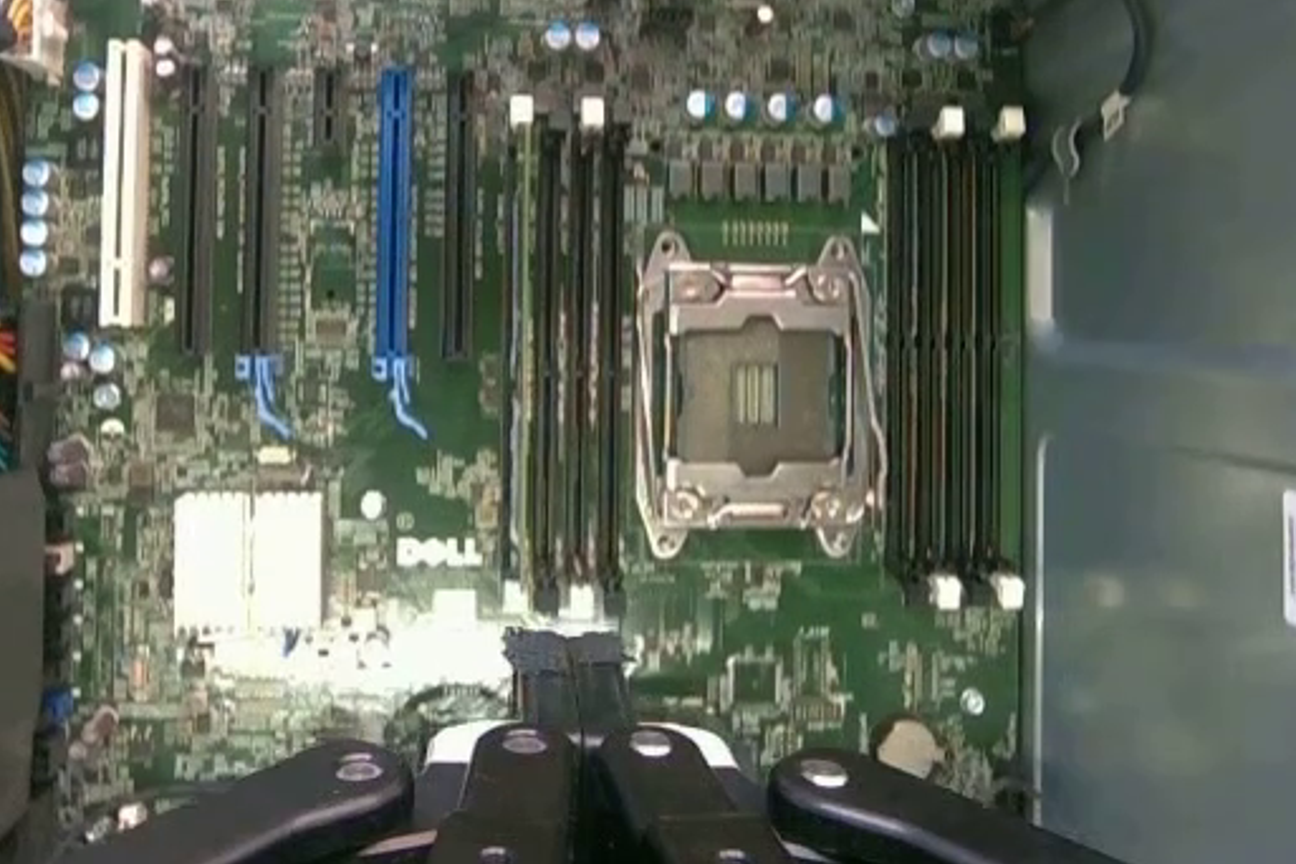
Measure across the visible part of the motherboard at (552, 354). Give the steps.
Real size ≈ 30.6 cm
Opposite edges: (60, 359), (1020, 351)
Apparent size = √((1020 - 60)² + (359 - 351)²) = 960 px
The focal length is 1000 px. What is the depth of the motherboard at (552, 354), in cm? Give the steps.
Distance = focal length · real size / apparent size = 1000 · 30.6 / 960 = 31.9 cm
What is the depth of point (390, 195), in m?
0.311
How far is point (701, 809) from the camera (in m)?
0.089
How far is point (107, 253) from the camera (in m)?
0.295
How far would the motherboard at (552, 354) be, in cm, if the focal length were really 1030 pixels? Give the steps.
Distance = focal length · real size / apparent size = 1030 · 30.6 / 960 = 32.8 cm
